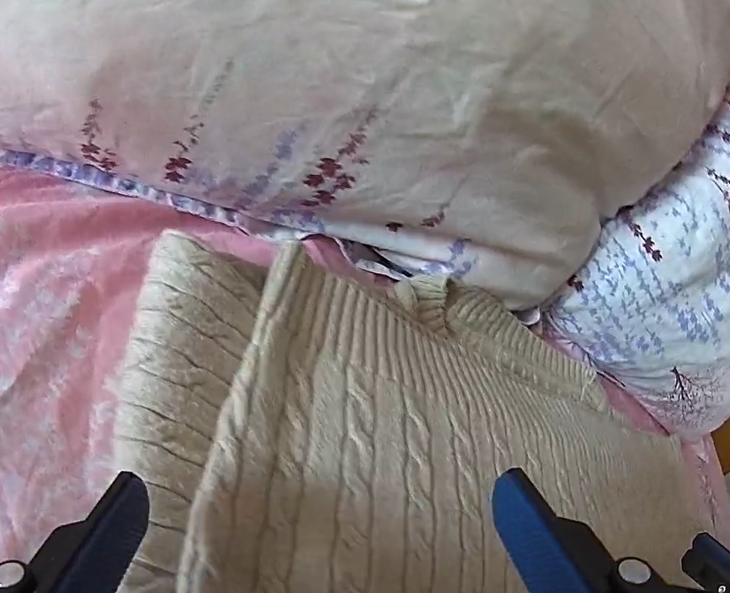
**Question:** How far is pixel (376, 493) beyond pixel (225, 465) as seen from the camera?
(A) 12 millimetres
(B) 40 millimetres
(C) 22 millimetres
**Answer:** (C)

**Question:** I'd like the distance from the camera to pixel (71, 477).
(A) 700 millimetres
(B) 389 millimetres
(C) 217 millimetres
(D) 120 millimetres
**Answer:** (D)

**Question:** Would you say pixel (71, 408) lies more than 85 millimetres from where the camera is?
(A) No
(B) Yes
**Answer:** (B)

